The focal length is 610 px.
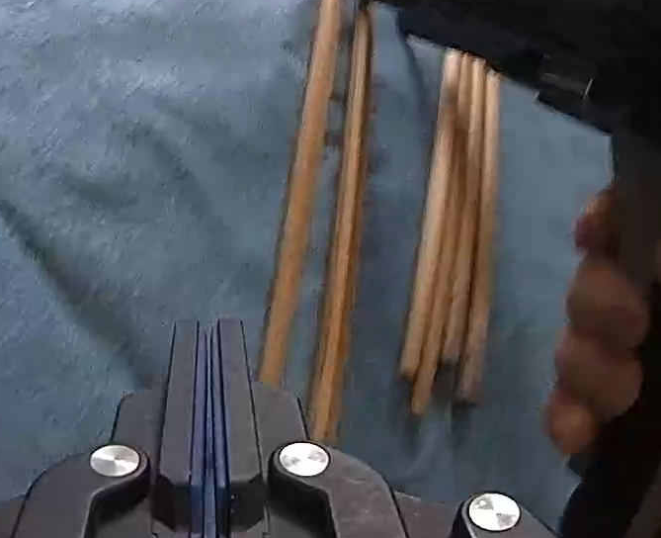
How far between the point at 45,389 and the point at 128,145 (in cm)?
6.2

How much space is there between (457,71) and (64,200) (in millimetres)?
180

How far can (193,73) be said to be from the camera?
0.159 metres

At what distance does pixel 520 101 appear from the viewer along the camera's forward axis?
0.284 meters

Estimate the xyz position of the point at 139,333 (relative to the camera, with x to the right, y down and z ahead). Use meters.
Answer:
(-0.041, 0.015, 0.127)

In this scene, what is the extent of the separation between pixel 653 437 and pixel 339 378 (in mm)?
84

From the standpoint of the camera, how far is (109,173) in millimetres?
133

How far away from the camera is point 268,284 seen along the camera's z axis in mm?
153

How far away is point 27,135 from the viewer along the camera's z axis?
12.2 cm

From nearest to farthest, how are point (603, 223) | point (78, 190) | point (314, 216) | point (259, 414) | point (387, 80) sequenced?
point (259, 414) < point (78, 190) < point (603, 223) < point (314, 216) < point (387, 80)

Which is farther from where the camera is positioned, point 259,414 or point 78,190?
point 78,190

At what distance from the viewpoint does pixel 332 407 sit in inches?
6.04

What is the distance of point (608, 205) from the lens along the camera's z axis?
0.147m

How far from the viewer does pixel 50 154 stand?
12.5 cm

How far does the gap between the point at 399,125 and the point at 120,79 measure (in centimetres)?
10.4

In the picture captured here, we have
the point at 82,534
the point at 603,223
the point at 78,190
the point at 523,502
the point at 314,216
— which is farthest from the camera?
the point at 523,502

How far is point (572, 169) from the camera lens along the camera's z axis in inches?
11.63

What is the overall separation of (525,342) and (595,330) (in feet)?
0.245

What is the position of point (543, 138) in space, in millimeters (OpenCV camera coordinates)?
(109, -61, 287)

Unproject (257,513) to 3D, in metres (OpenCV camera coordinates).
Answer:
(-0.009, 0.033, 0.077)

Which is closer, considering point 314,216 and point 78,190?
point 78,190

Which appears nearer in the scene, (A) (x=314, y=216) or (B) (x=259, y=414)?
(B) (x=259, y=414)

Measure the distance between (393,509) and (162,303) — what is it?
7.7cm
